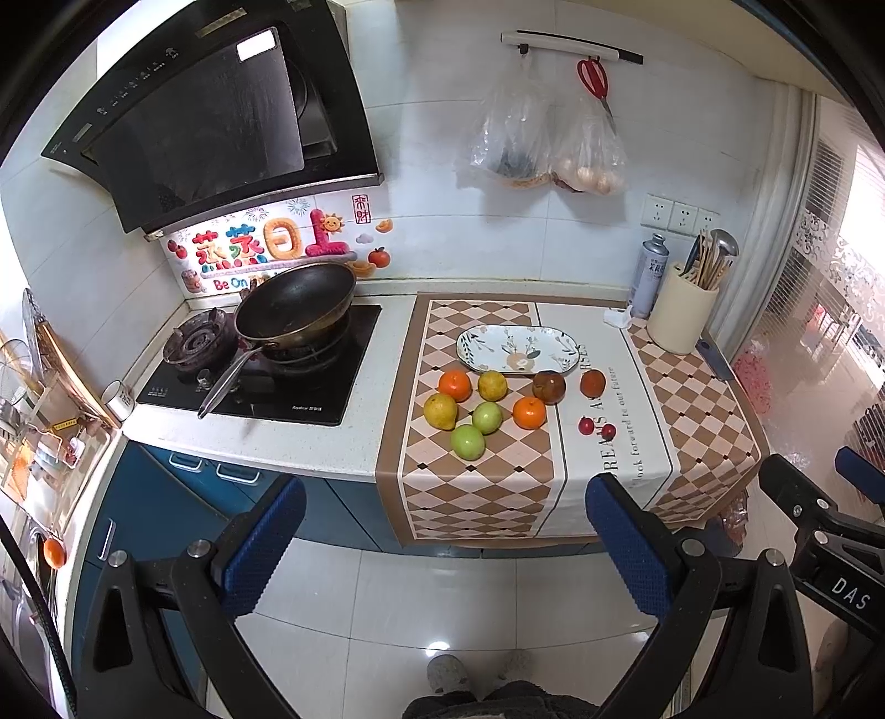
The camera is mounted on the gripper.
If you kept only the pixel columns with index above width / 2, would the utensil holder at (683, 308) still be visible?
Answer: Yes
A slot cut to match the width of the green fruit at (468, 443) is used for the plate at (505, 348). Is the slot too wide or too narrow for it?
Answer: Too narrow
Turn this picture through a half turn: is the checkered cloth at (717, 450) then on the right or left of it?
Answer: Left
